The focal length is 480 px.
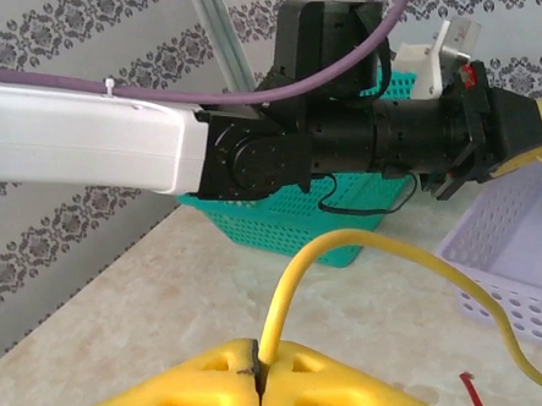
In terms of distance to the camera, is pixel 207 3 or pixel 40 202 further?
pixel 207 3

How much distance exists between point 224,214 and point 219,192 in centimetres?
25.4

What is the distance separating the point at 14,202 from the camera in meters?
0.703

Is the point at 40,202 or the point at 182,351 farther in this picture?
the point at 40,202

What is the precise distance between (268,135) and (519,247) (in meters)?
0.329

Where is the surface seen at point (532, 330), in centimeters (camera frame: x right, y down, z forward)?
(21.3, 10.4, 39.8)

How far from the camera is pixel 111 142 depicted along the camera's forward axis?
0.276 meters

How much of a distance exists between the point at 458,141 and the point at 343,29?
11.4 centimetres

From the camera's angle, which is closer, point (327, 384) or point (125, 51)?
point (327, 384)

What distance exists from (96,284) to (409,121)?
0.560 meters

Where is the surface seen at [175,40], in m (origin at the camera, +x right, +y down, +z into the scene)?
(-0.172, -0.292, 0.851)

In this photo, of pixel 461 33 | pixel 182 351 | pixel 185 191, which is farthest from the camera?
pixel 182 351

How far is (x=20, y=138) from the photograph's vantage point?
0.256 meters

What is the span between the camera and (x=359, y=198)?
0.516 meters

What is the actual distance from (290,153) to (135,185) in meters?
0.100

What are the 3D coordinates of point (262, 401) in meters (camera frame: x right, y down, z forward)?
(-0.001, 0.029, 0.070)

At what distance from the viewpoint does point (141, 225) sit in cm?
86.3

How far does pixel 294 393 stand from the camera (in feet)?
0.237

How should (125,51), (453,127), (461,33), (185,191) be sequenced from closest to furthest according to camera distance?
1. (185,191)
2. (453,127)
3. (461,33)
4. (125,51)

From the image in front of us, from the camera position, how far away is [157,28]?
0.822 meters

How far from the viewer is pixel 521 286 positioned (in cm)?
36.7

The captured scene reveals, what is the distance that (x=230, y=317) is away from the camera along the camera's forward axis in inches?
22.38

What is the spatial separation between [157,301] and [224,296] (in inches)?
4.02
